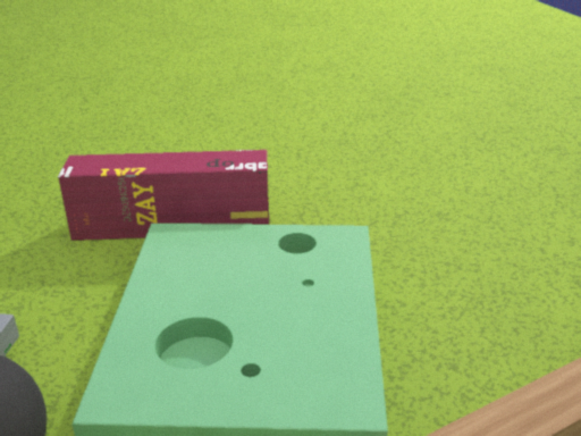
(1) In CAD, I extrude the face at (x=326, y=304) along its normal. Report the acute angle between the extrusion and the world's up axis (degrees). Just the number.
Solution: 0
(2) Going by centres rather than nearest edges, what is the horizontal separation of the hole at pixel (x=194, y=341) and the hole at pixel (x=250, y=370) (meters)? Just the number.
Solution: 0.038
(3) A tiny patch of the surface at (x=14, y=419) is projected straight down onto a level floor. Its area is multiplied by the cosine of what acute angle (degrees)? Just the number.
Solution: 63
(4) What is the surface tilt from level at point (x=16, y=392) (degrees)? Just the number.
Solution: 50
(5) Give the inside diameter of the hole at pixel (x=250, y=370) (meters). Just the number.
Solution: 0.010
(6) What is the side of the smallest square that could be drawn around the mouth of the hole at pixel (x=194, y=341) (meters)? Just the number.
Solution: 0.041
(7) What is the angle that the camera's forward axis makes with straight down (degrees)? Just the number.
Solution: 59
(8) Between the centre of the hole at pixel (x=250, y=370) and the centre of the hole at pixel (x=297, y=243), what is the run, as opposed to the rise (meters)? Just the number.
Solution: 0.119
